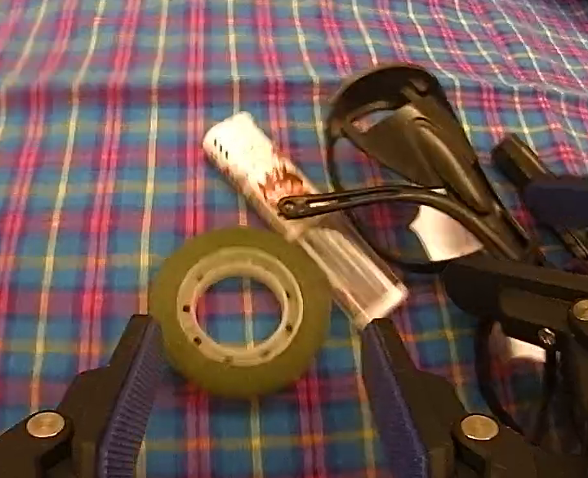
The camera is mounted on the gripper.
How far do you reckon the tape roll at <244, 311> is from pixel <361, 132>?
approximately 2.4 inches
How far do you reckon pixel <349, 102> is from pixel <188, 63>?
approximately 2.9 inches
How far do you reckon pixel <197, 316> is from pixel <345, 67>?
approximately 4.7 inches
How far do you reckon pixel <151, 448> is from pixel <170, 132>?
approximately 4.1 inches
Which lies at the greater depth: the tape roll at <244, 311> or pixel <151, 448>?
the tape roll at <244, 311>
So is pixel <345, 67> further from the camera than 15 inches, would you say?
no
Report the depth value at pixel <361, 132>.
approximately 5.8 inches
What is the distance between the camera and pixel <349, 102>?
approximately 5.9 inches
